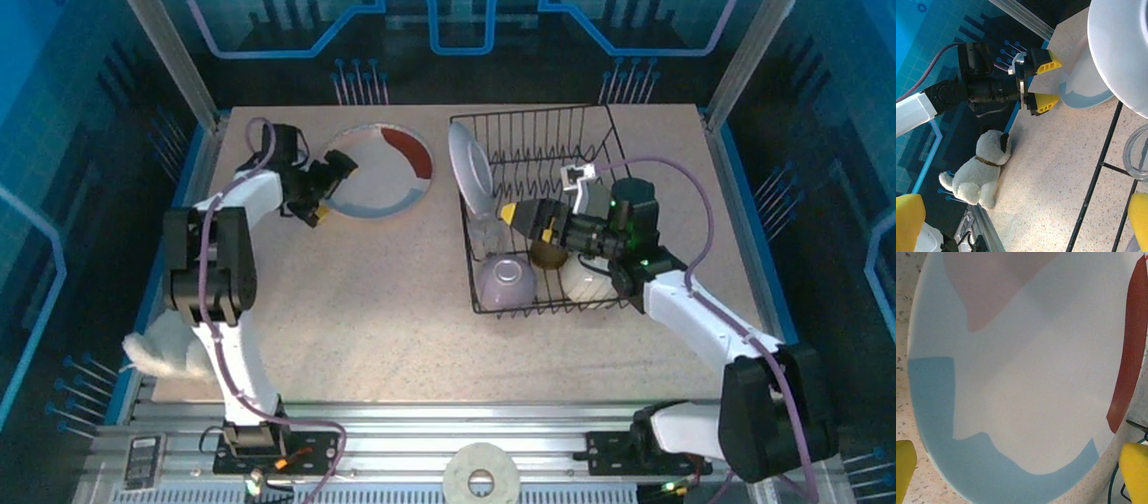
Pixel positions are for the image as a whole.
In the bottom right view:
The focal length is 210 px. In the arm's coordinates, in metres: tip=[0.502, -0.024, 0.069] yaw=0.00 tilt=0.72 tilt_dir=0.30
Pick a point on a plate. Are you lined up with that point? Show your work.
Plate: at (1029, 356)
Spot straight below the gripper: (975, 421)
Gap right in the picture ≈ 0.047 m
Gap up in the picture ≈ 0.033 m
Picture right, in the arm's axes = (cos(yaw), sin(yaw)) = (cos(0.00), sin(0.00)) = (1.000, 0.000)
Picture up, in the arm's axes = (-sin(yaw), cos(yaw)) = (0.000, 1.000)
Move = gap right × picture right + gap up × picture up = 0.047 × (1.000, 0.000) + 0.033 × (0.000, 1.000) = (0.047, 0.033) m
Goal = tip + move = (0.502, -0.024) + (0.047, 0.033) = (0.549, 0.009) m
Length of the move = √(0.047² + 0.033²) = 0.057 m
Lined up (within 0.02 m)? 0.057 ≥ 0.02, so no
